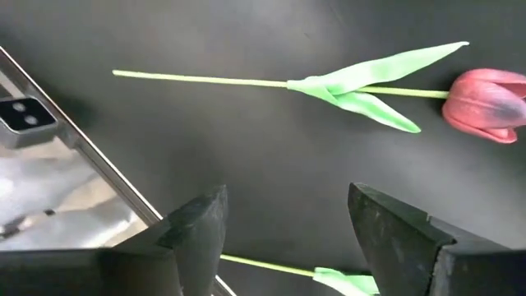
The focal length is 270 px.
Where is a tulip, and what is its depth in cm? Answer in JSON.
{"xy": [486, 104], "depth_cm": 17.2}
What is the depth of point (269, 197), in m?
0.249
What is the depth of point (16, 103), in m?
0.270
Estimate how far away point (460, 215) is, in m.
0.207
